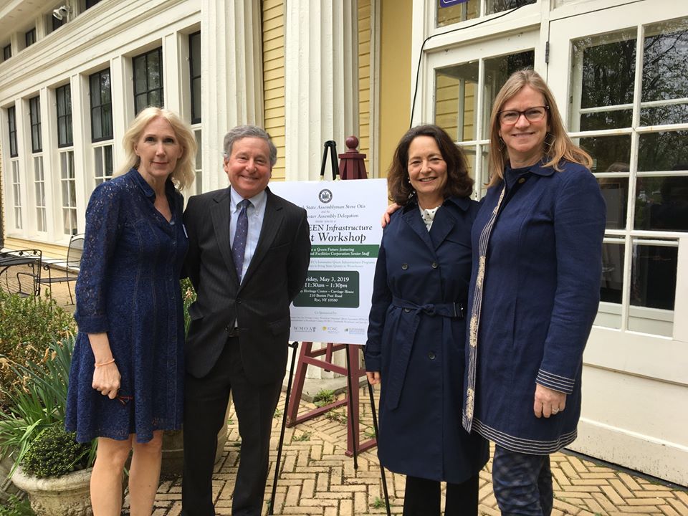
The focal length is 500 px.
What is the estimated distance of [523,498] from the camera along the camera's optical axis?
1.65 meters

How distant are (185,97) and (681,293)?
6.45 m

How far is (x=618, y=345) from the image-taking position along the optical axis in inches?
118

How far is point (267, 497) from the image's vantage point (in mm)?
2828

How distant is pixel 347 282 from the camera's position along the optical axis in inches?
113

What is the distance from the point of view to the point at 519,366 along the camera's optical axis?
1.59 m

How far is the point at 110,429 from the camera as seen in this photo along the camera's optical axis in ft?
6.59

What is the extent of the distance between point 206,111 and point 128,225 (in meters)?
3.54

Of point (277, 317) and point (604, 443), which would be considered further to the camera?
point (604, 443)

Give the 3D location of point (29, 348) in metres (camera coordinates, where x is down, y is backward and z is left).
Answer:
(0.58, -3.21, 2.02)

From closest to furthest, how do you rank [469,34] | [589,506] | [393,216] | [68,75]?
1. [393,216]
2. [589,506]
3. [469,34]
4. [68,75]

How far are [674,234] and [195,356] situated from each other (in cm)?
262

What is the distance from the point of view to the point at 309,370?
4.39 metres

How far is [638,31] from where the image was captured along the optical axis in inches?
111

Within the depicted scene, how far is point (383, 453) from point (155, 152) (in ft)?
5.06

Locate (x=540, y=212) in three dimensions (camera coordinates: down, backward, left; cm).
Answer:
(-14, -155, -61)

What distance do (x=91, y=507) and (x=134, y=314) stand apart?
1189 mm

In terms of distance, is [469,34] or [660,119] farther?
[469,34]

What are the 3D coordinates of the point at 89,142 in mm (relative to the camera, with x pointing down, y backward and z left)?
(-2270, -9812, 4982)

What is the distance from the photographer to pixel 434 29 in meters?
3.84

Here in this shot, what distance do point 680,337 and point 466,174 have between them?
1729 mm

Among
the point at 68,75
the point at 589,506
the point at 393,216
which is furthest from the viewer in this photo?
the point at 68,75

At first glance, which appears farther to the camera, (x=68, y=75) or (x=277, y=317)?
(x=68, y=75)
